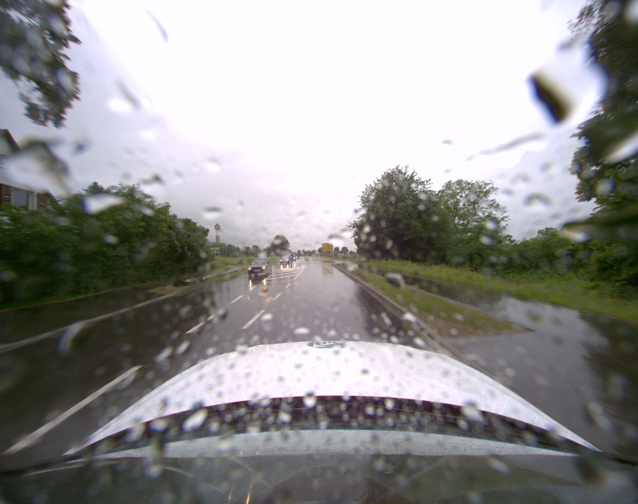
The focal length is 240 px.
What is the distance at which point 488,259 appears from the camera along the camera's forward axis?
101 ft

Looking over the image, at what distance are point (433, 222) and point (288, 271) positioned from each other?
21.0 m

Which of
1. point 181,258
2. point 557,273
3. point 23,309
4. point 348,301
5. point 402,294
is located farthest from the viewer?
point 557,273

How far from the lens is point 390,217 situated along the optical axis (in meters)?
30.8

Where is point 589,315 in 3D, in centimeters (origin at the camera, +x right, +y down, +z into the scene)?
(640, 153, 575)

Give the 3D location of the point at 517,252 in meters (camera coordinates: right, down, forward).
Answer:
(26.23, 0.27, 32.30)

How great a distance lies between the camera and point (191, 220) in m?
17.8

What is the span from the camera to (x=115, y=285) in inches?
476

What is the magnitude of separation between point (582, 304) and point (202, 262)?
22.7 m

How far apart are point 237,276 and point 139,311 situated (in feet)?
29.2

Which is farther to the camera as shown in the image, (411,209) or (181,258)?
(411,209)

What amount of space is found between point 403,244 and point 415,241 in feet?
5.87

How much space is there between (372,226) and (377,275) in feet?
63.6

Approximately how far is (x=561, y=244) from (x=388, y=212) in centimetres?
2471

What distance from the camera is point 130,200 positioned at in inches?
534

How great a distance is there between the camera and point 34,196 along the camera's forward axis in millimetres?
14623

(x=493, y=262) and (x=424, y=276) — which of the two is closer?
(x=424, y=276)

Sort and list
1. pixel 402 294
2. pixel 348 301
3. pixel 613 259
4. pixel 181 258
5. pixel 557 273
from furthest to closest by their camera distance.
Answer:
pixel 557 273
pixel 181 258
pixel 613 259
pixel 402 294
pixel 348 301

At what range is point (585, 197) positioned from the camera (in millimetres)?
13707

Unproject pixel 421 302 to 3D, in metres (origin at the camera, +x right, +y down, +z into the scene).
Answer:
(2.64, 1.39, 6.47)

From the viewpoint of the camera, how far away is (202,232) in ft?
62.9

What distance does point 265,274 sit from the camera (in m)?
24.5
